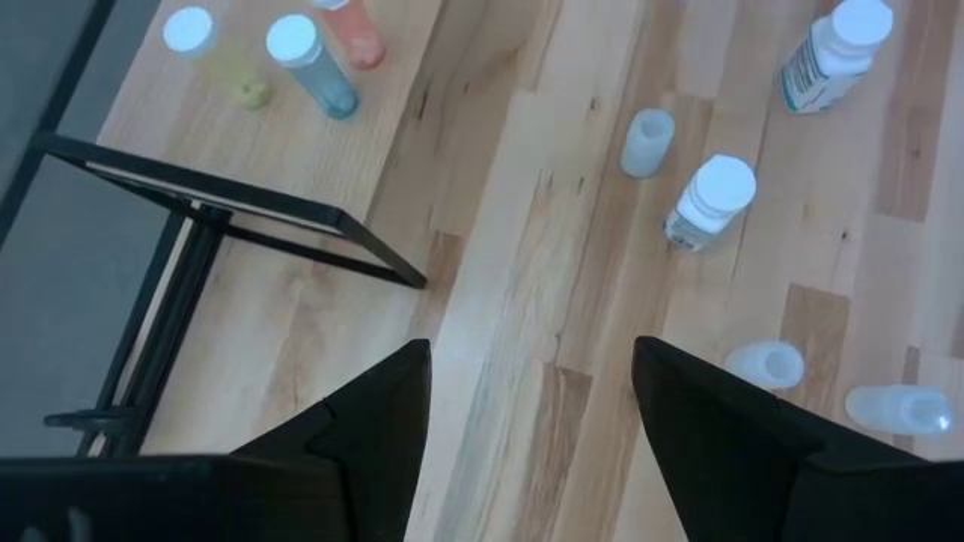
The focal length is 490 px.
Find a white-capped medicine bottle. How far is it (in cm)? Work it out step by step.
Position in the image: (832, 60)
Edges: (810, 29), (859, 78)
Size in pixels = √((859 − 810)² + (78 − 29)²) = 69 px
Real size ≈ 5.2 cm
Depth = focal length × real size ÷ size in pixels = 490 × 5.2 ÷ 69 = 36.9 cm
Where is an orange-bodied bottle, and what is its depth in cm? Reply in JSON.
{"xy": [350, 24], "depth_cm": 27.5}
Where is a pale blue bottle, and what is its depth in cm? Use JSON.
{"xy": [295, 47], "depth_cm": 24.3}
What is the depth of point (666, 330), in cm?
39.5
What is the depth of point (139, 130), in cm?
31.5
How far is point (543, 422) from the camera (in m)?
0.391
